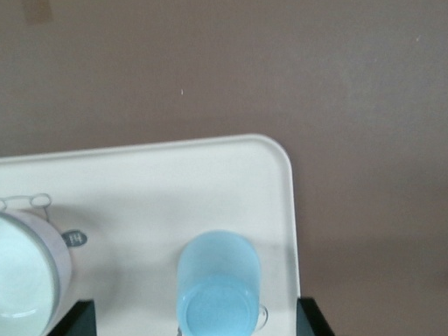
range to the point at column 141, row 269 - 12 inches
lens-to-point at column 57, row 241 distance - 11 inches
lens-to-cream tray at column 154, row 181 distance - 12 inches
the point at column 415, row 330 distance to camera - 12 inches
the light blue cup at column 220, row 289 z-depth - 9 inches
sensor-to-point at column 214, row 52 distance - 12 inches
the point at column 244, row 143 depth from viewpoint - 12 inches
